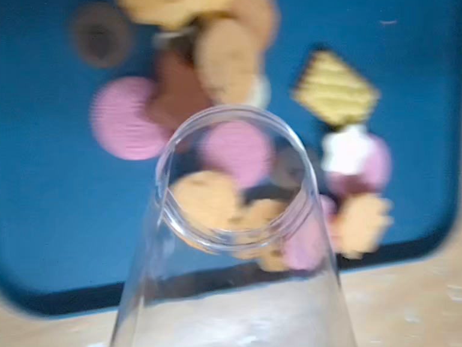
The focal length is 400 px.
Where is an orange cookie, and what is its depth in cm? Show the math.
Pixel: (226, 57)
Opposite edges: (194, 61), (261, 61)
Span in the image = 261 - 194 = 67 px
Actual span: about 3.9 cm
Depth = focal length * actual span / span in the image = 400 * 3.9 / 67 = 23.3 cm
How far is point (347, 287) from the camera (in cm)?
29.0
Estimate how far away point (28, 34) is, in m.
0.21
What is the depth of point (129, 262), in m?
0.24
